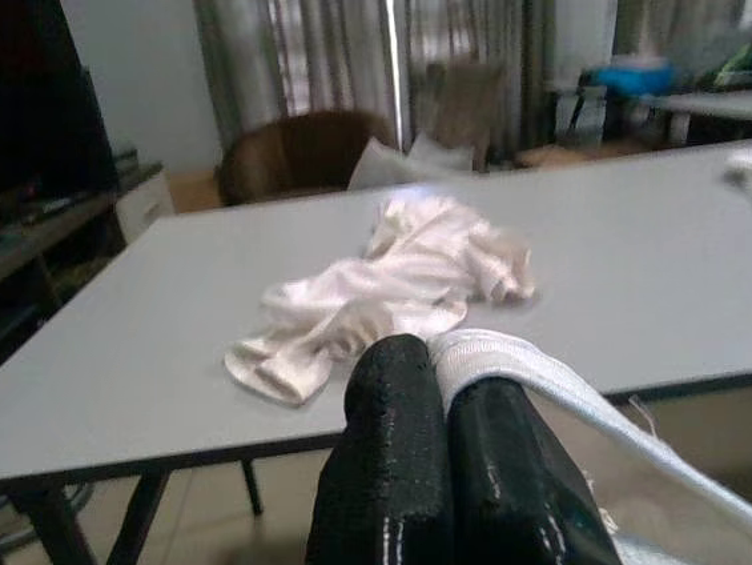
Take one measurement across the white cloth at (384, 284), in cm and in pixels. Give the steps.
True size ≈ 29.9 cm
Endpoints: (225, 360), (499, 230)
Apparent size = √((499 − 225)² + (360 − 230)²) = 303 px
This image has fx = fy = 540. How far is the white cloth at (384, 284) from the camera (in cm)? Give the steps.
Distance = focal length × true size ÷ apparent size = 540 × 29.9 ÷ 303 = 53.3 cm
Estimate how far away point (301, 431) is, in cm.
38.2
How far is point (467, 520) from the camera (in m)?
0.06
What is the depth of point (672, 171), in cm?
89.3
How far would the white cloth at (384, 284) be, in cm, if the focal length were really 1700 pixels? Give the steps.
Distance = focal length × true size ÷ apparent size = 1700 × 29.9 ÷ 303 = 167.8 cm
